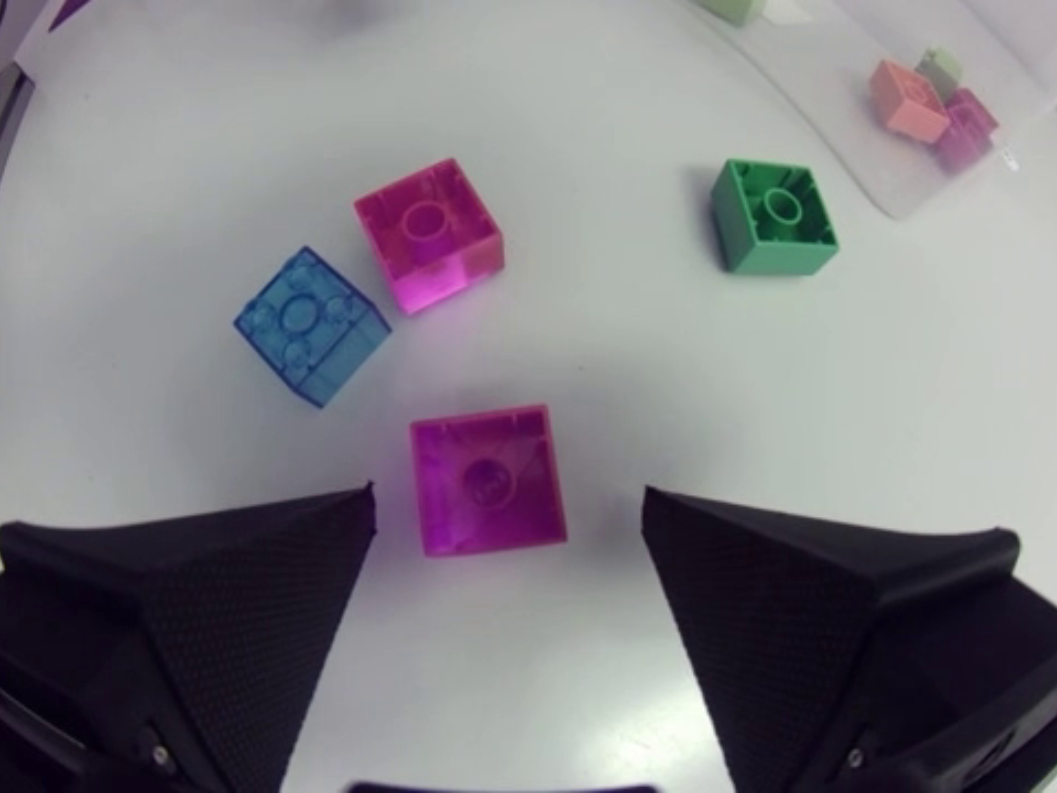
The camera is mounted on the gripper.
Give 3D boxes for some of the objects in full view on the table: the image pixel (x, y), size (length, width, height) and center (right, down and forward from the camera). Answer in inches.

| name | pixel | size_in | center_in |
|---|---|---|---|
| translucent blue toy block | [309, 322] | [1.4, 1.2, 0.8] | [-2.3, -0.7, 5.2] |
| green toy block | [771, 219] | [1.5, 1.4, 0.9] | [3.0, -2.1, 5.5] |

